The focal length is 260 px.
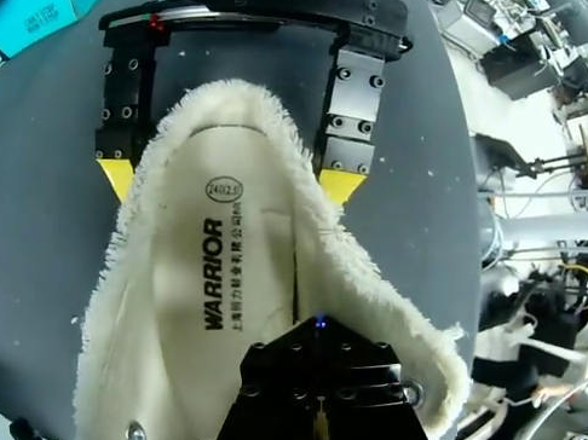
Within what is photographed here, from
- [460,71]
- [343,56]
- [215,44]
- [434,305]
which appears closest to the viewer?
[343,56]

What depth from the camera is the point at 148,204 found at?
91mm

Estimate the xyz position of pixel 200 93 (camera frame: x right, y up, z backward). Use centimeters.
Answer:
(-4.0, 5.3, -9.3)

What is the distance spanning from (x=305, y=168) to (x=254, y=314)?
2.62 inches

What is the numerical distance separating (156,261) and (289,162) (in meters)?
0.070

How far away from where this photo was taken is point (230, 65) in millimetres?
141

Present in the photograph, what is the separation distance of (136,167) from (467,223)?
23.8 centimetres

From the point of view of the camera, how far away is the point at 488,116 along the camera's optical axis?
4.506 feet

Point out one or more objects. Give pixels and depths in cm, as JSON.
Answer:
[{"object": "insole", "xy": [222, 284], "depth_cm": 10.6}]

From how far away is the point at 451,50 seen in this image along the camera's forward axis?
129.1 cm

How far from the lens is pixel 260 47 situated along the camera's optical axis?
0.148 metres

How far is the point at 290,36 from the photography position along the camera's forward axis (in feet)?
0.510

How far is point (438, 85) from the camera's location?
0.643 ft

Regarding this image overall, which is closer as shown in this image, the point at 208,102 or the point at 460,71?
the point at 208,102

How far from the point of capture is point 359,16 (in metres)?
0.068

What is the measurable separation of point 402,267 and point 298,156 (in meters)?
0.109

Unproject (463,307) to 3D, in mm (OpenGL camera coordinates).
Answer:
(147, -76, -178)

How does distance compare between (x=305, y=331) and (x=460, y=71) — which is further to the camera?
(x=460, y=71)
